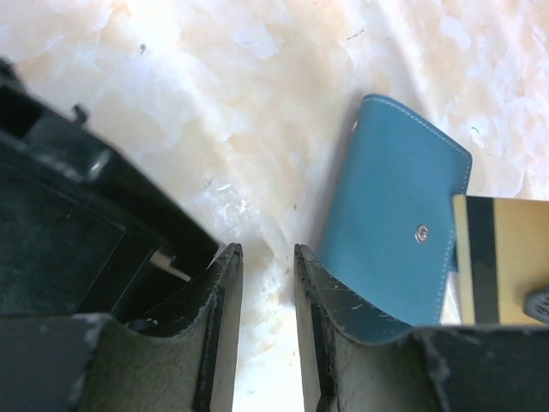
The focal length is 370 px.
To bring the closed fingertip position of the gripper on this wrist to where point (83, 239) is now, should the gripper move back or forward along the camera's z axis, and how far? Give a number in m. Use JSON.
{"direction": "back", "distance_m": 0.018}

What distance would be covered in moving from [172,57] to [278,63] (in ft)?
0.15

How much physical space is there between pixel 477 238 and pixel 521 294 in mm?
32

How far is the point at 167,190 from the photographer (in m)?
0.15

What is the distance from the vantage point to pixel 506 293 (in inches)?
7.10

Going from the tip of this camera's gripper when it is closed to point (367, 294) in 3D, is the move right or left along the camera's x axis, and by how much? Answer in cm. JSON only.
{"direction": "right", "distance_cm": 4.3}

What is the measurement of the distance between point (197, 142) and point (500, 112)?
192 mm

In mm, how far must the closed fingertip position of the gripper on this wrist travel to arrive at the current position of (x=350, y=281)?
39

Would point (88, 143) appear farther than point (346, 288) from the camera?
No

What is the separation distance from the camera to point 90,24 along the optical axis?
0.14 meters

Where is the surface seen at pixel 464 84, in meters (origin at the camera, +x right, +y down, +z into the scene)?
(0.111, -0.071, 0.218)

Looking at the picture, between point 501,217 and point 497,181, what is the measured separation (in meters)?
0.07

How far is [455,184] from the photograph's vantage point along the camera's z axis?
186mm

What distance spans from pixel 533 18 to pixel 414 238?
0.19 metres

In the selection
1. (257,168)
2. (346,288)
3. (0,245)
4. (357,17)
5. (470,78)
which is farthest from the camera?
(470,78)

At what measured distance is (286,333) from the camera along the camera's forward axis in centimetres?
16.6

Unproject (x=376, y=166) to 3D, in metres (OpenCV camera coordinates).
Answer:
(0.046, -0.018, 0.169)

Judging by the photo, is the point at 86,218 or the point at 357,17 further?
the point at 357,17

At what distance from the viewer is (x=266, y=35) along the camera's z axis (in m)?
0.17

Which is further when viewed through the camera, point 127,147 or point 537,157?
point 537,157

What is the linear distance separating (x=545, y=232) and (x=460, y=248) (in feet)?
0.13

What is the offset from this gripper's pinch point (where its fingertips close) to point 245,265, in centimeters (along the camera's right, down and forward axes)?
(-1.0, 0.6, 0.9)

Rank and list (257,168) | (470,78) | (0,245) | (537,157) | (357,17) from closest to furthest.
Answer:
(0,245) → (257,168) → (357,17) → (470,78) → (537,157)

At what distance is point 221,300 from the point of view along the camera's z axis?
0.09 m

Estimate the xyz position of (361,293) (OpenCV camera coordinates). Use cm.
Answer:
(3.8, 3.8, 16.2)

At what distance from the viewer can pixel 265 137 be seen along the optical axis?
16.4 cm

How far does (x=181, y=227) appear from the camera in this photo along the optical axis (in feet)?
0.31
